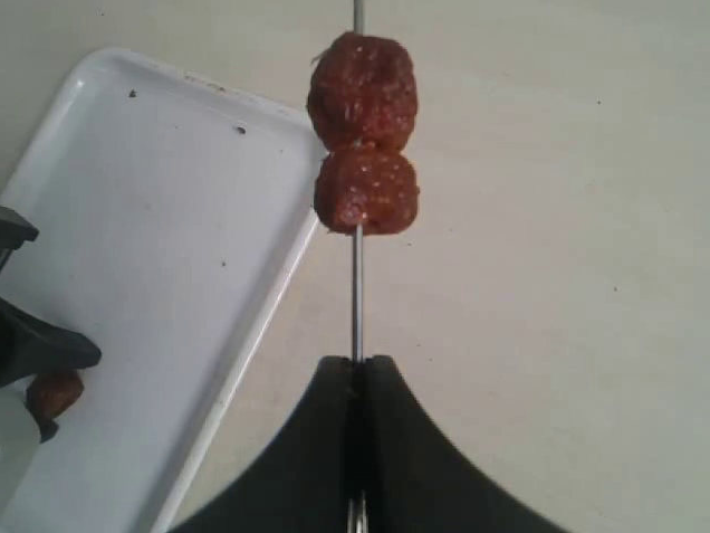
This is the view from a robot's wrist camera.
What's the length of the vector from the surface at <413, 155> to the surface at <101, 384> in centimetres?
Answer: 20.0
Is the surface at <157, 317> further away from the camera than the surface at <658, 367>?
Answer: yes
Please report the distance between the lens and the surface at <452, 167>. [centimetres]
Answer: 26.2
I want to know how far the surface at <106, 187> is from the camera. [centimetres]
Answer: 31.7
How far away does the surface at <413, 155> sit from the point where this was shot in centimetres?
Answer: 26.9
